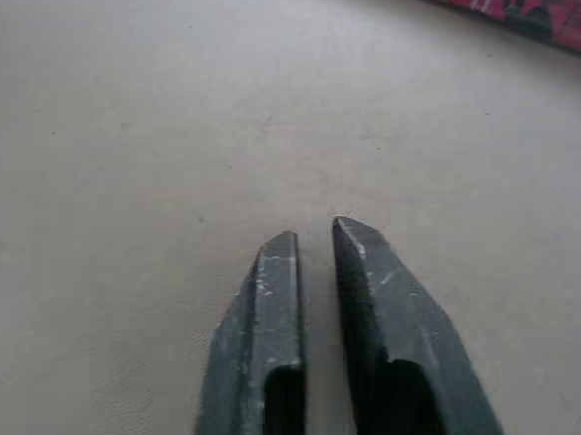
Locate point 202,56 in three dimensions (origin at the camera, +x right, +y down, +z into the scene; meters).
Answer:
(-0.035, -0.064, 0.155)

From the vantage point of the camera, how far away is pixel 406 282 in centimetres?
7.3

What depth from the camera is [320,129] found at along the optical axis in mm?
140

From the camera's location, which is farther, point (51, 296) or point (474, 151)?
point (474, 151)

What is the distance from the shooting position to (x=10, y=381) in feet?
0.29

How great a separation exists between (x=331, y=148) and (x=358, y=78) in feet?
0.13

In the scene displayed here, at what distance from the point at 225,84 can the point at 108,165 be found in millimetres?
54

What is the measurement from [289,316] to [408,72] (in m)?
0.13

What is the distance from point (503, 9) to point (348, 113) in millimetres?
87

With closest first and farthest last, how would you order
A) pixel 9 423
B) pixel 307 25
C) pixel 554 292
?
1. pixel 9 423
2. pixel 554 292
3. pixel 307 25

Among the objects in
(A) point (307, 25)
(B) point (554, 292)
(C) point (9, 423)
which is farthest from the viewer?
(A) point (307, 25)

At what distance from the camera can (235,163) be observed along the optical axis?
0.13 meters

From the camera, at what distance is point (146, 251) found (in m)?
0.11

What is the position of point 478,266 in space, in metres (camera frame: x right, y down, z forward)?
(0.053, 0.014, 0.112)

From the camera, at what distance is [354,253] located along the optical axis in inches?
3.31

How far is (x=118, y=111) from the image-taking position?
137 millimetres

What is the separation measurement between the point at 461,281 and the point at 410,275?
4.3 cm

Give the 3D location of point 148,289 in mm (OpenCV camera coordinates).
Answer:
(-38, 19, 103)

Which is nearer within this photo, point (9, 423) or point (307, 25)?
point (9, 423)

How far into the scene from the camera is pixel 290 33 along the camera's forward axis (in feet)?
0.55

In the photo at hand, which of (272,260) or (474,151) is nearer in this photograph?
(272,260)

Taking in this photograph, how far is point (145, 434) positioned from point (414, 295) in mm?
66

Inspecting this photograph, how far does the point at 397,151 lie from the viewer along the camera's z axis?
0.14 metres
